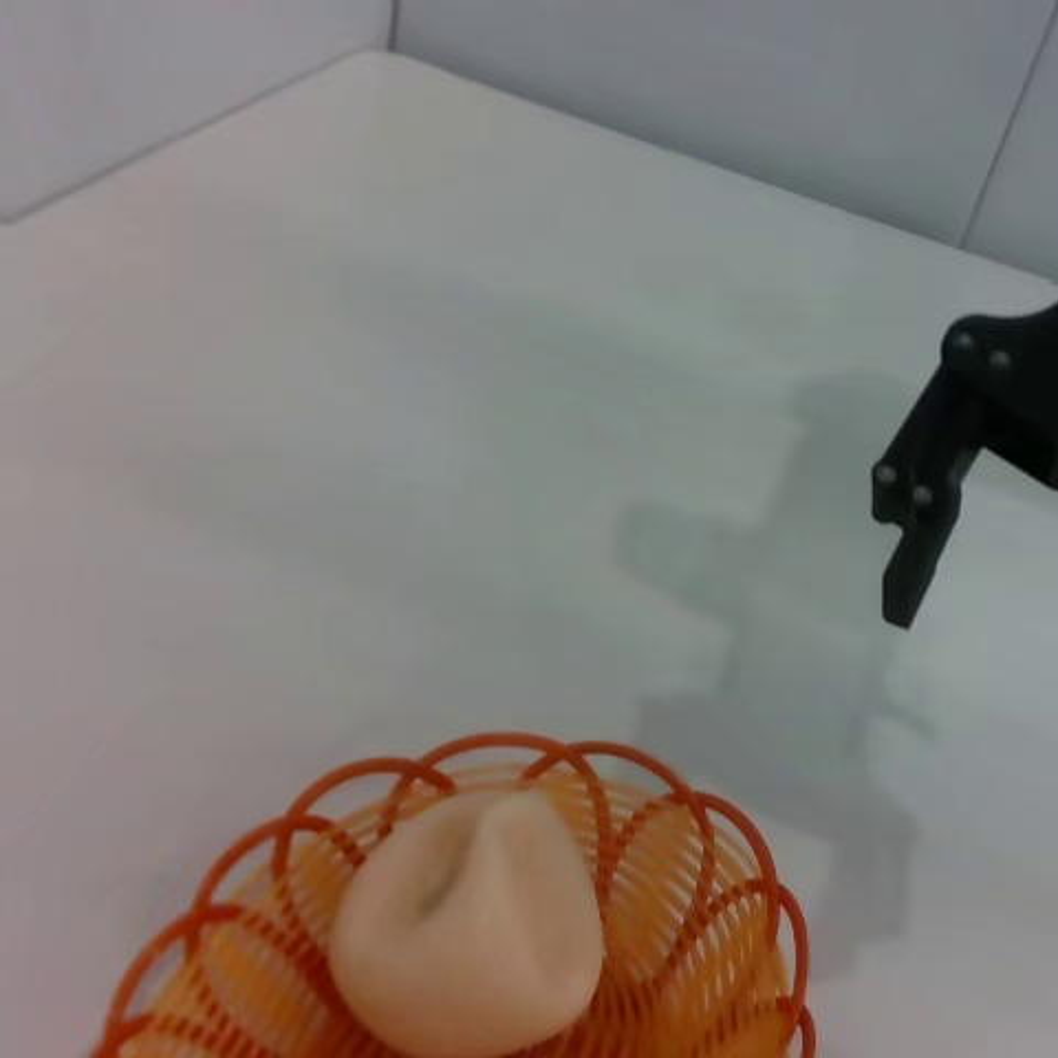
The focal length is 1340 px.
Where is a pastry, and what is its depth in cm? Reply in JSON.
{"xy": [468, 929], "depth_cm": 28.1}
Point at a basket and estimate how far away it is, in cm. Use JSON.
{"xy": [728, 937], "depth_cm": 32.4}
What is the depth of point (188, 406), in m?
0.492
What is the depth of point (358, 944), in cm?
28.1
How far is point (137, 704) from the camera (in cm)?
37.4
